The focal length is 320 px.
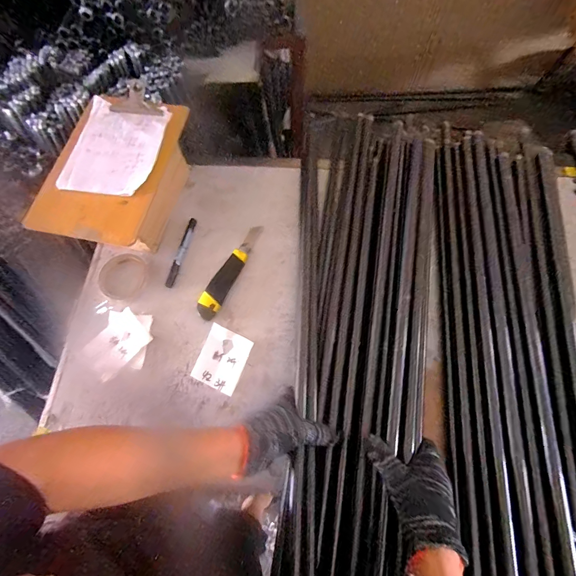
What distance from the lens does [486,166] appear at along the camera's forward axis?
1.994 ft

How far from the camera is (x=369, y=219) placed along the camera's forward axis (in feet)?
1.84

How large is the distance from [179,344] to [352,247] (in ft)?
1.10

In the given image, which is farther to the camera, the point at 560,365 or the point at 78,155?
the point at 78,155

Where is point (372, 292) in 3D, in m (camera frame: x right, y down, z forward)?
(0.131, 0.008, 0.502)

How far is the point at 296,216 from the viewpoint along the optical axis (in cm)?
60.2

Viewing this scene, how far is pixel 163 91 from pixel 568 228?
33.52 inches

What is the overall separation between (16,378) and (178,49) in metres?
1.04

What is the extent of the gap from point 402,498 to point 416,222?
396 mm

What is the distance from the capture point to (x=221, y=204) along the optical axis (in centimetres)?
61.2

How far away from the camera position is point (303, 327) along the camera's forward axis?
46.9 centimetres

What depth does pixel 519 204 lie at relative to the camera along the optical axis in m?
0.58

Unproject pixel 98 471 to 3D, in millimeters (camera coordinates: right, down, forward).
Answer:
(-185, 179, 290)

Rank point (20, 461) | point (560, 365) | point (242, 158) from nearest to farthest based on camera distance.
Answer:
point (20, 461)
point (560, 365)
point (242, 158)

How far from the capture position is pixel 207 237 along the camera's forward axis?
0.60 meters

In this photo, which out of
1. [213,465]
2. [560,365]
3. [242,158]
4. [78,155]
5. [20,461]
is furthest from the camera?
[242,158]

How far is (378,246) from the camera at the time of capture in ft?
1.76

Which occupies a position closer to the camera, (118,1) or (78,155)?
(78,155)

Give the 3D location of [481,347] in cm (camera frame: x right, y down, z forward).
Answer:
(28.7, 9.0, 48.4)

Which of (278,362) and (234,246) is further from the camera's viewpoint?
(234,246)

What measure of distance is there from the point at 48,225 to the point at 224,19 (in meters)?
0.61

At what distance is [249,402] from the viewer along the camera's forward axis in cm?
49.3

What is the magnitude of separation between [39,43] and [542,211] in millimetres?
1093
